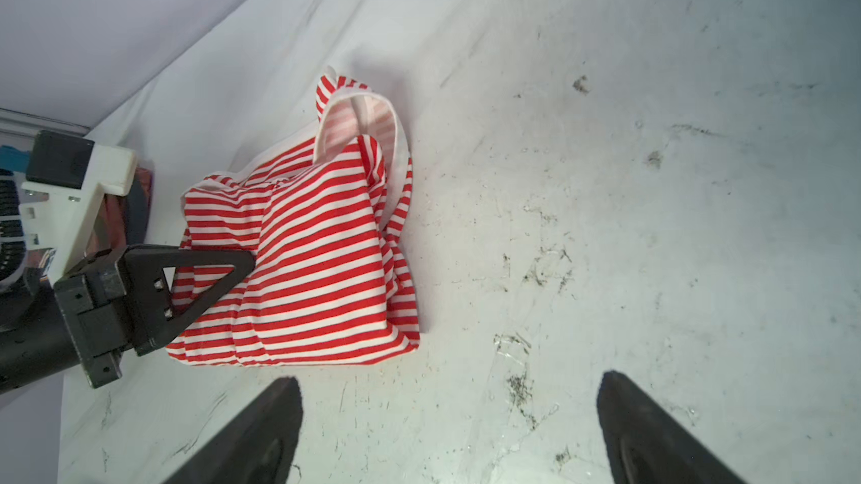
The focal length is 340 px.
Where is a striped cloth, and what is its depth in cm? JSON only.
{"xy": [325, 305], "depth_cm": 23.0}
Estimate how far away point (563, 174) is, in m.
0.198
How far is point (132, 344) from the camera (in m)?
0.232
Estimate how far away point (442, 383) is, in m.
0.222
